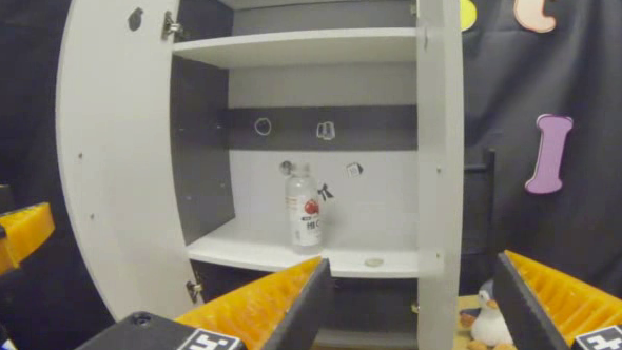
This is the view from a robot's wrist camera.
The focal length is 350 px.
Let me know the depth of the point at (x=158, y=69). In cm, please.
Relative to the camera, the point at (x=158, y=69) sits at a depth of 56.3 centimeters.
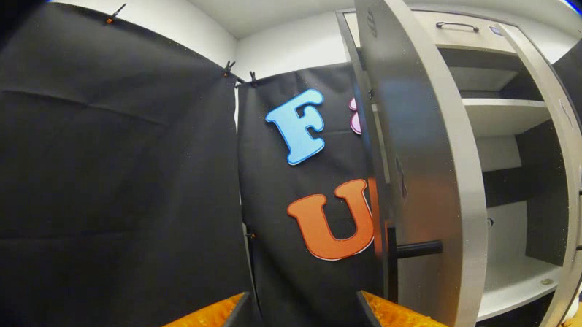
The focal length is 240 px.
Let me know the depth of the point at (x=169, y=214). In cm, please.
Relative to the camera, the point at (x=169, y=214) sits at a depth of 63.1 centimeters.
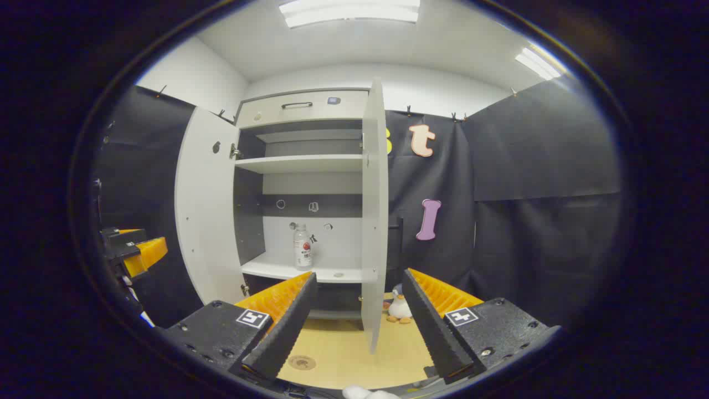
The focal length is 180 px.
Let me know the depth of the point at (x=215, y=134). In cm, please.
Relative to the camera, the point at (x=215, y=134) sits at a depth of 38.2 centimeters.
